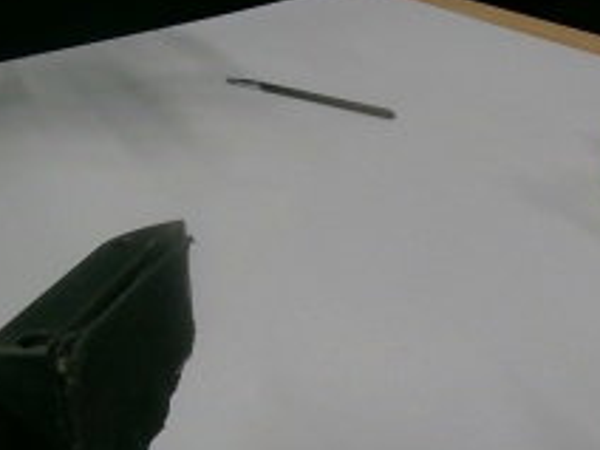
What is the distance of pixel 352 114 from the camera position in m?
0.428

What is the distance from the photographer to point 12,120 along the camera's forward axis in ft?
1.550

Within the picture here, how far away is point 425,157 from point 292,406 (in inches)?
7.73

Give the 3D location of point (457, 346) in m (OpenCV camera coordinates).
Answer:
(0.063, 0.049, 0.242)

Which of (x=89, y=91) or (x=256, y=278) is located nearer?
(x=256, y=278)

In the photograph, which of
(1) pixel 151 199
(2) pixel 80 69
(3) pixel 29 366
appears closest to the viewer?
(3) pixel 29 366

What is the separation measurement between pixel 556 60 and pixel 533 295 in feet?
0.974

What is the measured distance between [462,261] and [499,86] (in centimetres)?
21.8

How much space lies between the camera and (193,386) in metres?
0.242

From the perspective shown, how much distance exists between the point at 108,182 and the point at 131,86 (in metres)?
0.154

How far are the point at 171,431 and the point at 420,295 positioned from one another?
0.116m

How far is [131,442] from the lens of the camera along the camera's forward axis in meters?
0.080

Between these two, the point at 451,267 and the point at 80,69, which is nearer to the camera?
the point at 451,267

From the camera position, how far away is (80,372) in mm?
68

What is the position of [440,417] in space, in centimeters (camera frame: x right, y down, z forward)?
(5.0, 6.9, 21.5)

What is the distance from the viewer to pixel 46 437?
0.069 m

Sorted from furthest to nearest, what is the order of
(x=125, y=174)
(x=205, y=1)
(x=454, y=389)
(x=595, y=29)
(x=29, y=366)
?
(x=595, y=29) → (x=205, y=1) → (x=125, y=174) → (x=454, y=389) → (x=29, y=366)

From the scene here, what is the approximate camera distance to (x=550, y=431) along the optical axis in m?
0.204

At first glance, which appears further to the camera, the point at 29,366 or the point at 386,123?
the point at 386,123

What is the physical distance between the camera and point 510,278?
0.888 ft

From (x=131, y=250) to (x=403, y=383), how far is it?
166 mm

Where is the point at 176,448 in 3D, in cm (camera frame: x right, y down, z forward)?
(-4.2, 7.8, 22.0)

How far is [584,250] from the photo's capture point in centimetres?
28.1
